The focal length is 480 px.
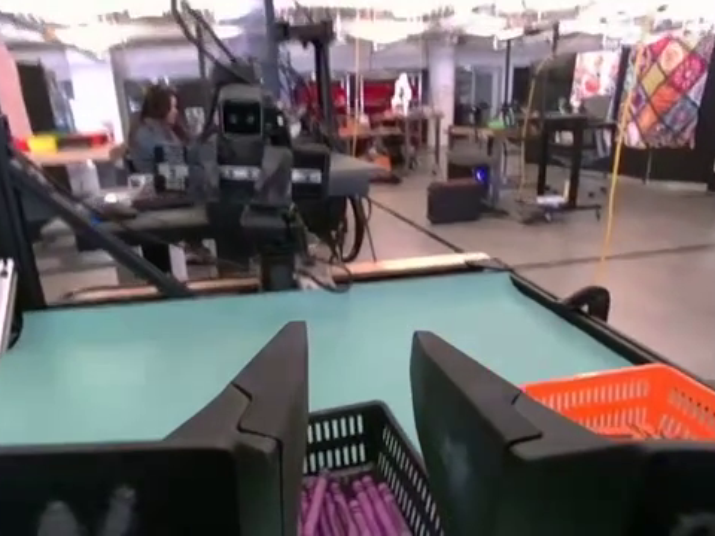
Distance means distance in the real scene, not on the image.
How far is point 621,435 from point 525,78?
15.286ft

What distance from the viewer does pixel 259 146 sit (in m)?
0.507

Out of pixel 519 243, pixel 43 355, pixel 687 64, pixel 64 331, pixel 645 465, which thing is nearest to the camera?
pixel 645 465

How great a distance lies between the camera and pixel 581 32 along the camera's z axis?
14.147 ft

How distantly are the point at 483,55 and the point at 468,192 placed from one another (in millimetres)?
1290

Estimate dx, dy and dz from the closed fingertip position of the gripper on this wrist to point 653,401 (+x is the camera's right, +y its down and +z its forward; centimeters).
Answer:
(25.4, 9.7, 32.7)

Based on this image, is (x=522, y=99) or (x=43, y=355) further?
(x=522, y=99)

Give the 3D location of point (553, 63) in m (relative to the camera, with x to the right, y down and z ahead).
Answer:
(1.635, -1.723, 4.183)

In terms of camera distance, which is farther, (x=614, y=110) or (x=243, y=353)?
(x=614, y=110)

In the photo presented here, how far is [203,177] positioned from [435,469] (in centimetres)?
47.2

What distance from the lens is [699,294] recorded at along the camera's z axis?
2.849 meters

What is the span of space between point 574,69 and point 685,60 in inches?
38.13

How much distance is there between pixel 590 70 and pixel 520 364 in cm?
449.3

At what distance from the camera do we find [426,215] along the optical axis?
4327mm

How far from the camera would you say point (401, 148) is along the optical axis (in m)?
4.536

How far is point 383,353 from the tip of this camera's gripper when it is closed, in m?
0.477

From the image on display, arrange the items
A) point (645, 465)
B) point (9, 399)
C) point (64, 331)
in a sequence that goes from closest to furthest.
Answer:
1. point (645, 465)
2. point (9, 399)
3. point (64, 331)

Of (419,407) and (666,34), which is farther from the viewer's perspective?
(666,34)

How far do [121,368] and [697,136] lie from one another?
211.31 inches

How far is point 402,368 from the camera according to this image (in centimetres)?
54.3

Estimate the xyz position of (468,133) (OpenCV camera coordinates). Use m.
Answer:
(1.011, -1.243, 4.544)

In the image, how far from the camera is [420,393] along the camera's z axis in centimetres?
9.4

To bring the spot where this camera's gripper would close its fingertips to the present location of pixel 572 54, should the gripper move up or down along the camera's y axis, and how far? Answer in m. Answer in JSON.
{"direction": "up", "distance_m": 1.801}

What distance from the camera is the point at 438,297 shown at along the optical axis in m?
0.755

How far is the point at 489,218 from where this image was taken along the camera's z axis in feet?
15.278

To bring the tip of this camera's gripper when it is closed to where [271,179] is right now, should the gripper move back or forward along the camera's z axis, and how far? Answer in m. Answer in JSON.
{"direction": "forward", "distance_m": 0.386}

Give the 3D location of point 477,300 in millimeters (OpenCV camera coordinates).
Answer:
(177, 48, 740)
